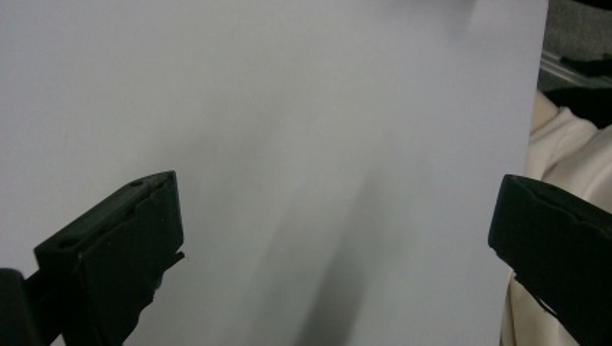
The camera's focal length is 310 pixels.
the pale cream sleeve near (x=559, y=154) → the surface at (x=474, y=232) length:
11.9 cm.
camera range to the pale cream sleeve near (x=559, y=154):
22.7 cm.
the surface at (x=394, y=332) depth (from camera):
14.5 cm.
